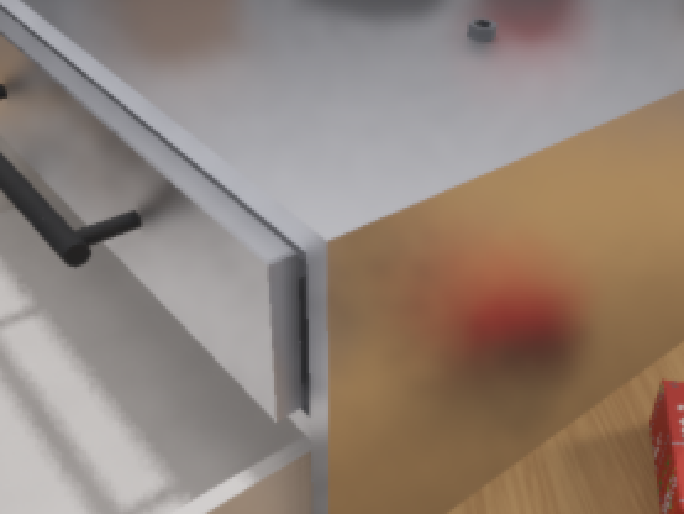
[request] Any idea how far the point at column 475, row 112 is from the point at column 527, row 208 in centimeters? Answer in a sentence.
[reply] The real-world distance between the point at column 475, row 112 and the point at column 527, row 208 is approximately 4.6 centimeters.
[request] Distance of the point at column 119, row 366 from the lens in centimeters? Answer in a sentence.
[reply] The point at column 119, row 366 lies at roughly 49.4 centimeters from the camera.
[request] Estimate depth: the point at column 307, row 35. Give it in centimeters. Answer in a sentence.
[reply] The distance from the camera to the point at column 307, row 35 is 41.6 centimeters.
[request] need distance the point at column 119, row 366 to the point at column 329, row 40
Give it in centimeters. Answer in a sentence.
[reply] The distance of the point at column 119, row 366 from the point at column 329, row 40 is about 21.3 centimeters.
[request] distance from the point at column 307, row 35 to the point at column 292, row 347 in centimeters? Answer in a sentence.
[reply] The estimated distance from the point at column 292, row 347 to the point at column 307, row 35 is 16.6 centimeters.
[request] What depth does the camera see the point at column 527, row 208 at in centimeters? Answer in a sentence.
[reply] The distance between the camera and the point at column 527, row 208 comes out to 34.3 centimeters.
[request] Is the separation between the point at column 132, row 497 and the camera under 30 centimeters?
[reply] no
